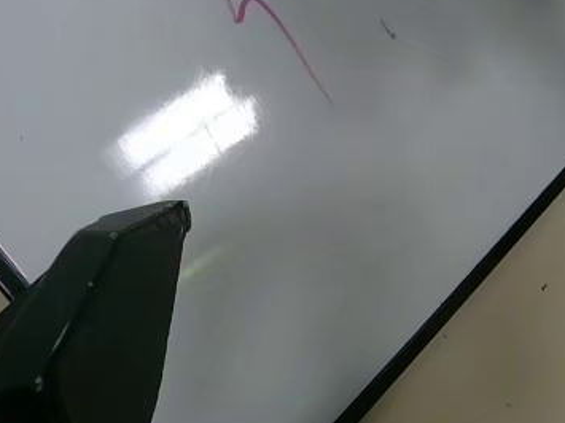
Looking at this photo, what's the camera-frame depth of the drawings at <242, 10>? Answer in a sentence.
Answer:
In camera coordinates, the drawings at <242, 10> have a depth of 174 millimetres.
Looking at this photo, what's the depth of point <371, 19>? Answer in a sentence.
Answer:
In camera coordinates, point <371, 19> has a depth of 187 millimetres.
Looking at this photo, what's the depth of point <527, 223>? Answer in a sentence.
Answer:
In camera coordinates, point <527, 223> has a depth of 190 millimetres.
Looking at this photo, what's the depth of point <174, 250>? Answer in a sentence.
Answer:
In camera coordinates, point <174, 250> has a depth of 103 millimetres.
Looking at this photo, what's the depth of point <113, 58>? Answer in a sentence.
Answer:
In camera coordinates, point <113, 58> has a depth of 160 millimetres.
